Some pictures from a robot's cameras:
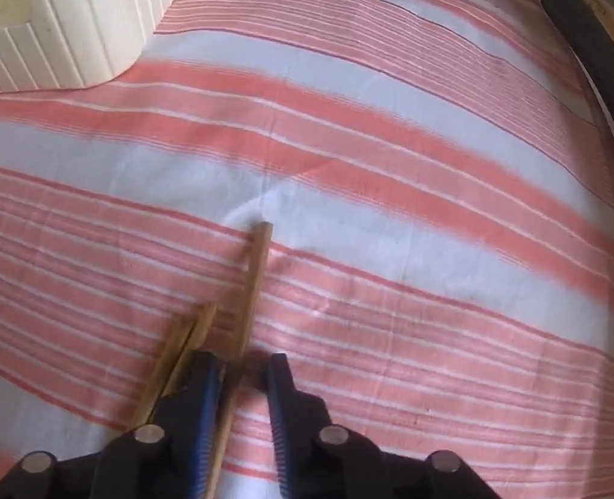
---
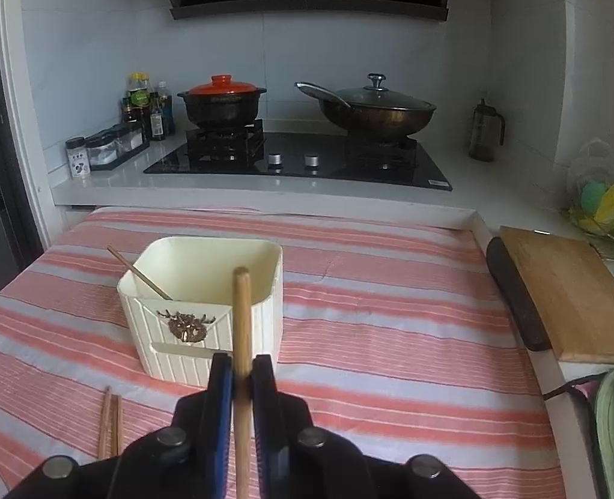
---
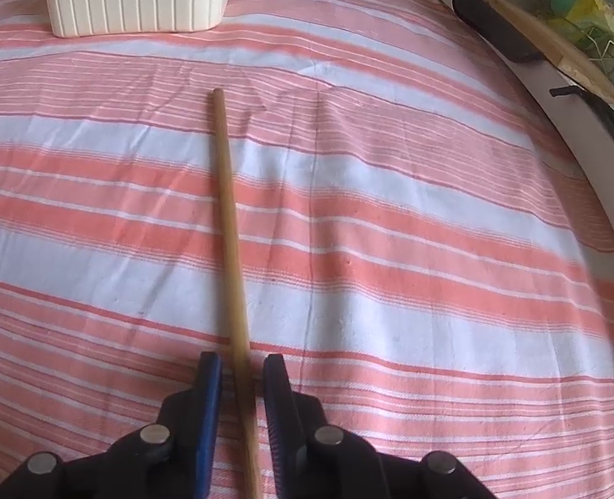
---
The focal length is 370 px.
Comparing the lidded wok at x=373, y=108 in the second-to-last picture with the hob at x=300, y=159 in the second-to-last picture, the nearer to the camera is the lidded wok.
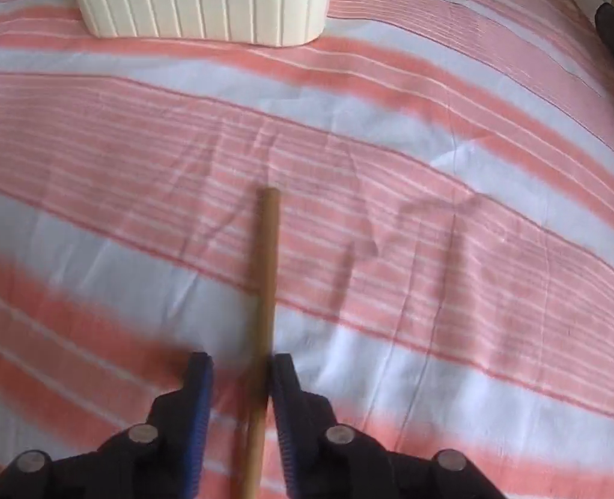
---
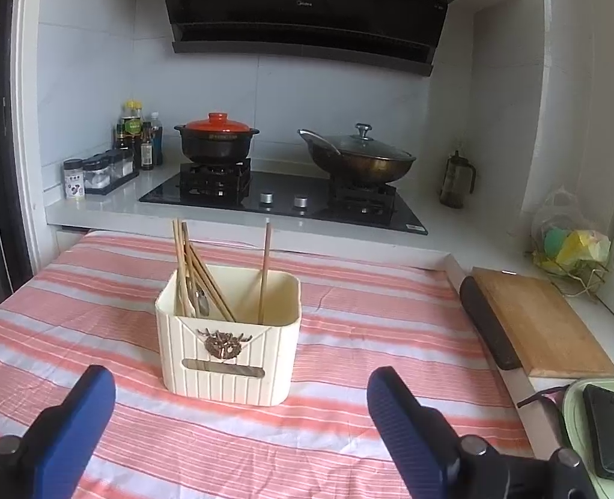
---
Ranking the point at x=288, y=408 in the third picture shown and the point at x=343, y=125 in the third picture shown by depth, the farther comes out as the point at x=343, y=125 in the third picture shown.
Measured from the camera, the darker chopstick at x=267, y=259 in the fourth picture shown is 13.7 cm away.
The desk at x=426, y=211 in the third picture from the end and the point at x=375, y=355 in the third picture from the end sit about 8.9 cm from each other.
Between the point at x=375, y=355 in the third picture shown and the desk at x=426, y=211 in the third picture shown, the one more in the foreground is the point at x=375, y=355 in the third picture shown.
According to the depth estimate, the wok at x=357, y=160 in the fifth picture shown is 93.4 cm from the camera.
